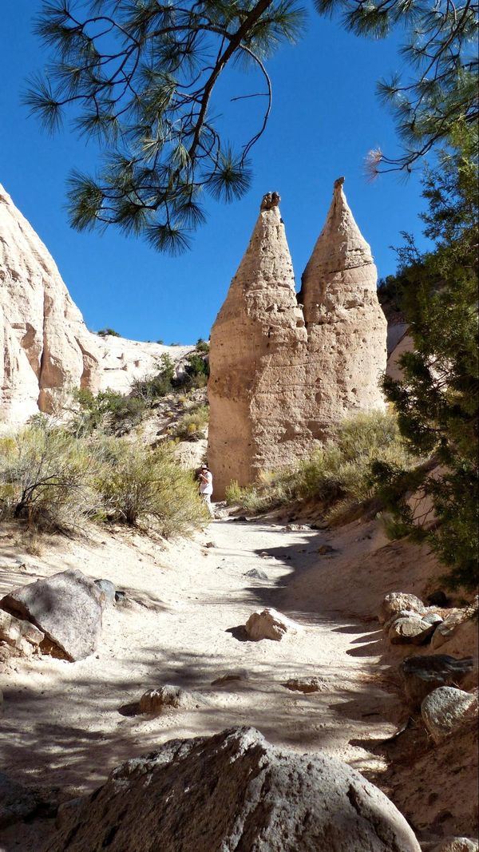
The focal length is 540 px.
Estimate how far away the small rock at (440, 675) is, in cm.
250.2
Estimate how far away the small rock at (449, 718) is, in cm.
200.0
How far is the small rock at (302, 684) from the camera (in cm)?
297.7
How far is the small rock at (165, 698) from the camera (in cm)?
270.5
